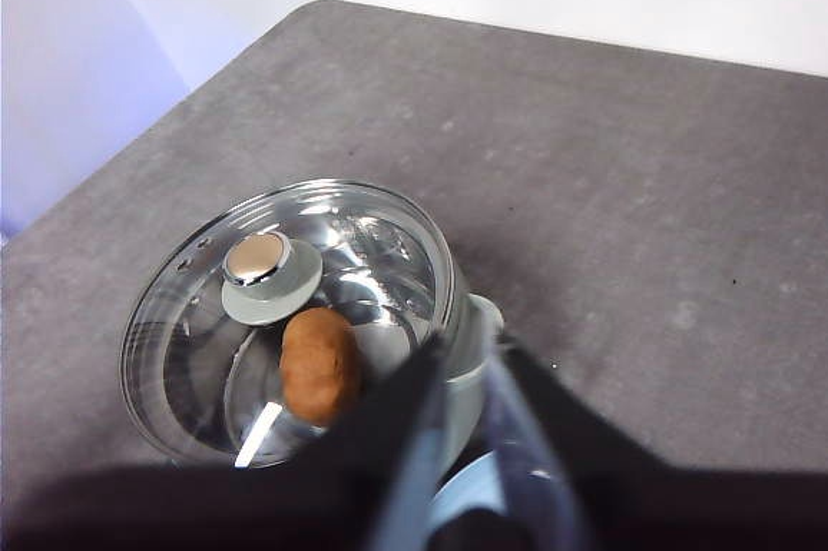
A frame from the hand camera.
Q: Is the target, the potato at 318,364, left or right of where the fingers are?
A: Left.
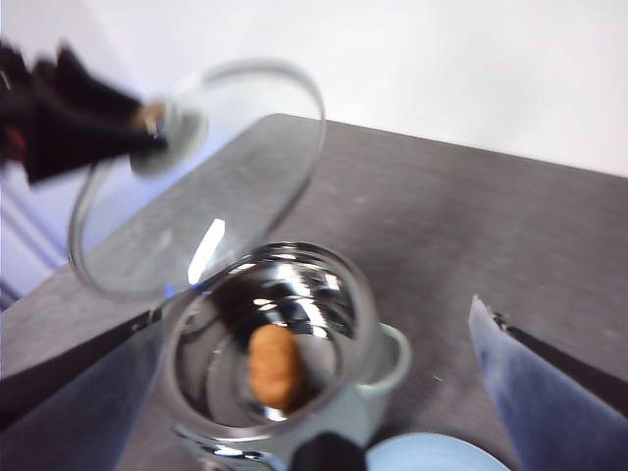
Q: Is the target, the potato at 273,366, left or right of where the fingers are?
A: Left.
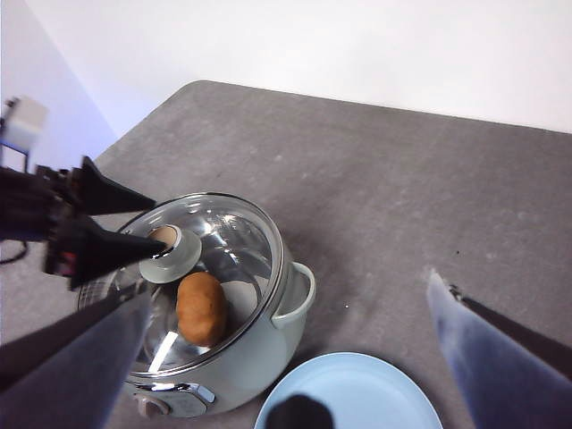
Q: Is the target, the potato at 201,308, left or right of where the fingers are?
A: Left.
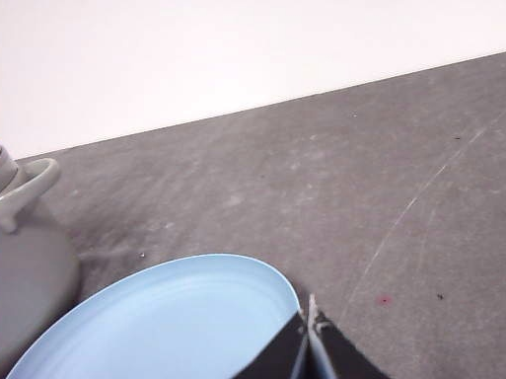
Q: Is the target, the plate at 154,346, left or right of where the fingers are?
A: Left.
